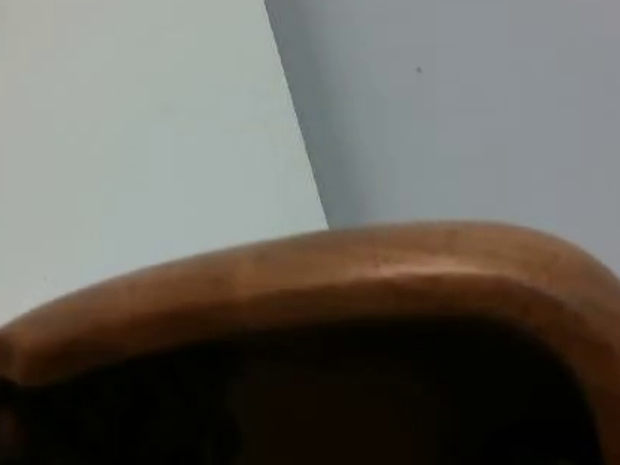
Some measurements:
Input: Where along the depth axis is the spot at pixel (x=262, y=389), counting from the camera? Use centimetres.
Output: about 12.9 cm
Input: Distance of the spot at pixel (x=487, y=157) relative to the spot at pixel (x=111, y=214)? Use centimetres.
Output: about 24.1 cm
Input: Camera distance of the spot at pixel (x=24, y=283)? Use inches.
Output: about 16.7 in
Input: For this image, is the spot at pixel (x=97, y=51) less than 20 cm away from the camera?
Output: no
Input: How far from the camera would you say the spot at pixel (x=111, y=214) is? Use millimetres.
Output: about 466 mm
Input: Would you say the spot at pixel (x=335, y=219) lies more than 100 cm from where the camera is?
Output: no
